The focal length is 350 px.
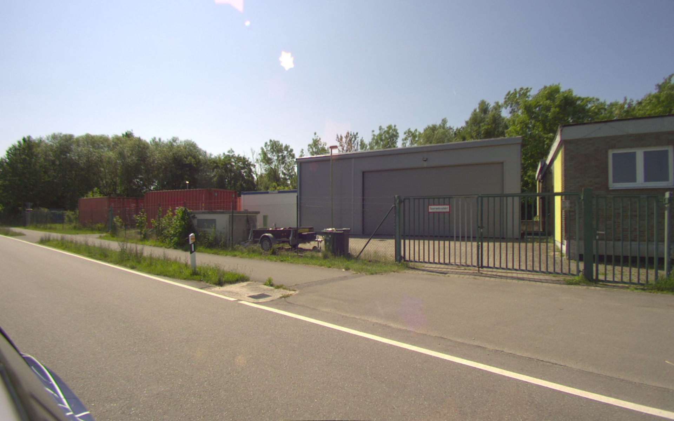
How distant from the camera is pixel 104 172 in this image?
6569cm

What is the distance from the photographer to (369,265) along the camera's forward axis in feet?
32.0

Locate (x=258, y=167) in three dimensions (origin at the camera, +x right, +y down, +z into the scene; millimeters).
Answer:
(-14443, -8037, 69242)

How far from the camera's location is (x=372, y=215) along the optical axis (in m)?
19.0

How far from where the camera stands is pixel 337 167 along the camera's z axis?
19869 millimetres

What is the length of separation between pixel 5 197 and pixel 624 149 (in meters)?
82.0

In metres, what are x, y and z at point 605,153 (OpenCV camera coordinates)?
(7.80, -1.56, 9.99)

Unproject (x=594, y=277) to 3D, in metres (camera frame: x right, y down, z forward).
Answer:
(5.47, 1.38, 7.28)

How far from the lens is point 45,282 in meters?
8.13

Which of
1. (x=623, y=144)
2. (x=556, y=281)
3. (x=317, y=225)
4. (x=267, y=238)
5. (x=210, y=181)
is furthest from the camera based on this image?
(x=210, y=181)

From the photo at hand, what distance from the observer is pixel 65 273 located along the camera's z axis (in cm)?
954

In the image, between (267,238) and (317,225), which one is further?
(317,225)

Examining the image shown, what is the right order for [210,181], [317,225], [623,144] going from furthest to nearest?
1. [210,181]
2. [317,225]
3. [623,144]

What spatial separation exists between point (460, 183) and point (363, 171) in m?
5.03

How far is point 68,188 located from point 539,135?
6685cm

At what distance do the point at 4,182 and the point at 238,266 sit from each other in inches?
2351

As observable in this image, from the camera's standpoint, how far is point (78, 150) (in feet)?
193

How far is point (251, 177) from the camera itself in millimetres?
64465

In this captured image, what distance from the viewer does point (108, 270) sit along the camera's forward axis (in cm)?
990

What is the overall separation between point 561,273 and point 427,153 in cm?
1070

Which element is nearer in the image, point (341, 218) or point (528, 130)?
point (341, 218)

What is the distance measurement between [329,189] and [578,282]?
46.5 feet

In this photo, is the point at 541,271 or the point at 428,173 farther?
the point at 428,173
